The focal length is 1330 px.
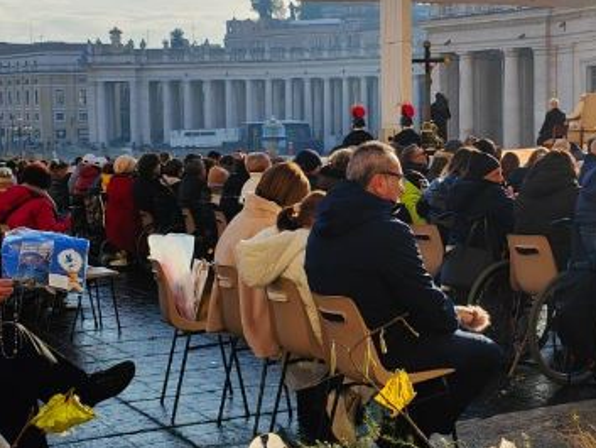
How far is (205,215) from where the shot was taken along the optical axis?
13.7 m

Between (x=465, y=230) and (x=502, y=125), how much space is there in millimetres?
48755

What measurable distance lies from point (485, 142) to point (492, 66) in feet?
155

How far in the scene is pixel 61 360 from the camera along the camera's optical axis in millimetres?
5299

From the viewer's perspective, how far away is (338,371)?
536 cm

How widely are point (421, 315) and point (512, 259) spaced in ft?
9.36

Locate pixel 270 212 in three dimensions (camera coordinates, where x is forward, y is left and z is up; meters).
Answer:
(6.54, 0.13, 0.06)

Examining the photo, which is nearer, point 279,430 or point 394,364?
point 394,364

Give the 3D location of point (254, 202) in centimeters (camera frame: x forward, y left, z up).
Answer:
(658, 22, 11)

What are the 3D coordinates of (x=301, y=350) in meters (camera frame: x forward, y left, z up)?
(5.75, -0.01, -0.55)

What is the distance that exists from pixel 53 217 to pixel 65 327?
0.90 m

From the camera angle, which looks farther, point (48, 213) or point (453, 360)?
point (48, 213)

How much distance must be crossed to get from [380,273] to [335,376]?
1.63ft

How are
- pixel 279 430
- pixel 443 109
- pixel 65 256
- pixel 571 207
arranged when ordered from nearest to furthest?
pixel 65 256 < pixel 279 430 < pixel 571 207 < pixel 443 109

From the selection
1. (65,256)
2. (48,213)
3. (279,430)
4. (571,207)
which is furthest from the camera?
(48,213)

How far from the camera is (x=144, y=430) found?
22.3ft

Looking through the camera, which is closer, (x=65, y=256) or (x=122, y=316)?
(x=65, y=256)

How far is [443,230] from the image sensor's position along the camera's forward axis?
31.8 feet

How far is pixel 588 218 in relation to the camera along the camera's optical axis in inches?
293

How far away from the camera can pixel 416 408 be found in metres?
5.33

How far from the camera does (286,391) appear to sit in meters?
7.64

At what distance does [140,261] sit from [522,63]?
4151 cm

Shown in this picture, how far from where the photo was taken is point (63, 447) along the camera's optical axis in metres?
6.55
